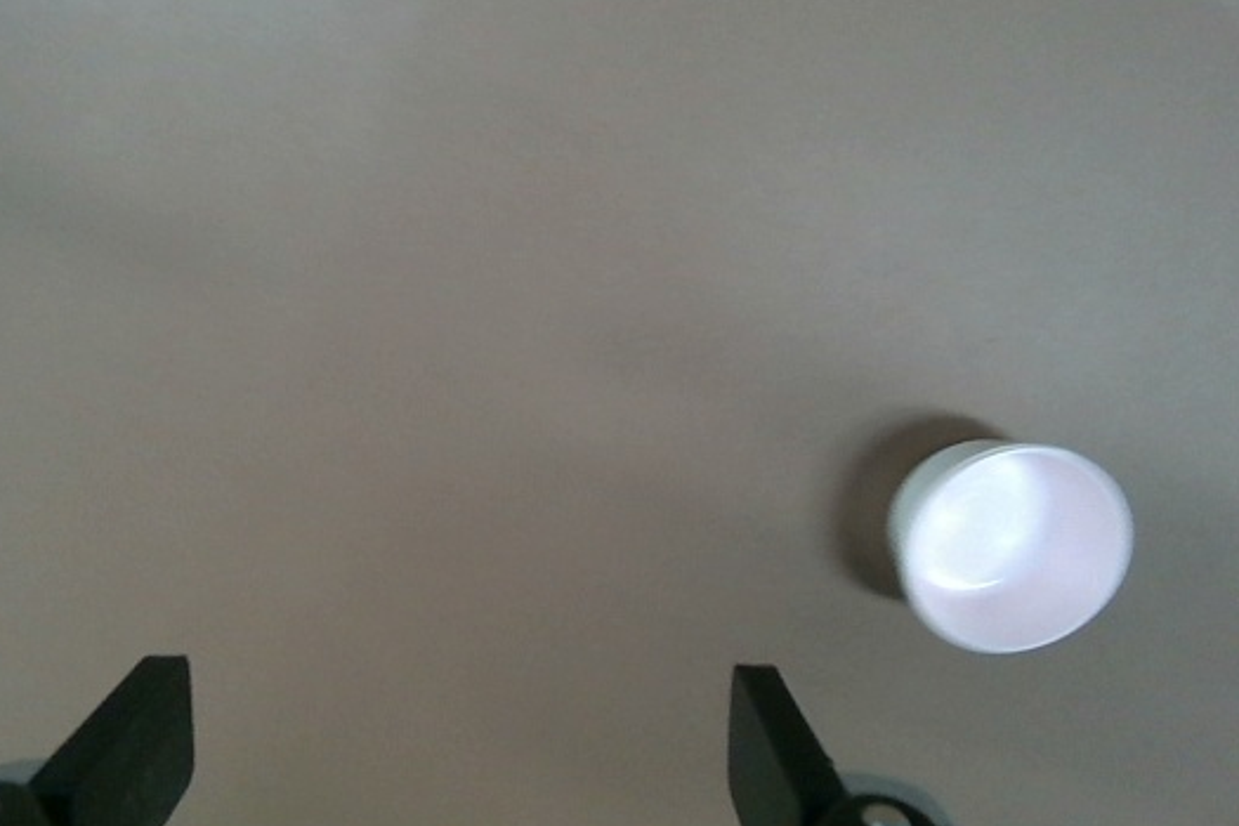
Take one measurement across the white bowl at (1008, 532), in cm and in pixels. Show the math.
True span: about 13.2 cm
Edge pixels: (893, 547), (1131, 547)
Span in the image = 1131 - 893 = 238 px
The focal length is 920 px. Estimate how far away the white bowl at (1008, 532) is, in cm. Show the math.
Distance from the camera = focal length * true span / span in the image = 920 * 13.2 / 238 = 51.0 cm
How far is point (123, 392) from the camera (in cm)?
52.1
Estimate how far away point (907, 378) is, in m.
0.520
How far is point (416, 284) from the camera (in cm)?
50.8
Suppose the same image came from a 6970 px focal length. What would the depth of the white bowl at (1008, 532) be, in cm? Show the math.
Distance from the camera = focal length * true span / span in the image = 6970 * 13.2 / 238 = 386.6 cm
